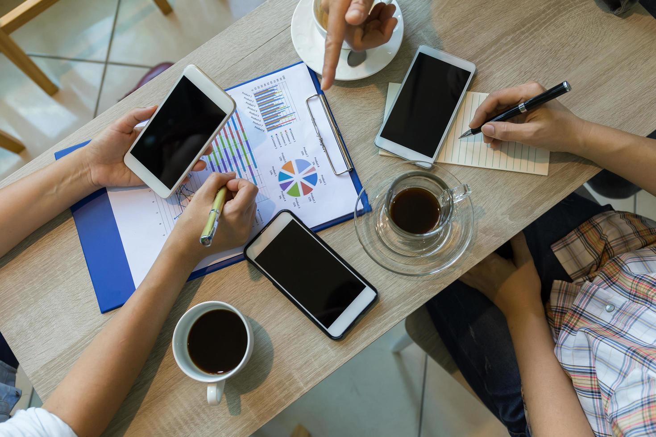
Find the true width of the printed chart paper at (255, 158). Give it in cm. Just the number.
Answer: 19.3
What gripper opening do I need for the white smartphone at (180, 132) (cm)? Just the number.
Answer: 7.1
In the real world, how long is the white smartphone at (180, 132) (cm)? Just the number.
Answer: 14.3
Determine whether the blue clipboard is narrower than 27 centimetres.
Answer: yes
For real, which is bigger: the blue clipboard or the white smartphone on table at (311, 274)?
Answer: blue clipboard
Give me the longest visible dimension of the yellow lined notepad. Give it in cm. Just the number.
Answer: 20.8
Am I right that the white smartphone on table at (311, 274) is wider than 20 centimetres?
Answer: no
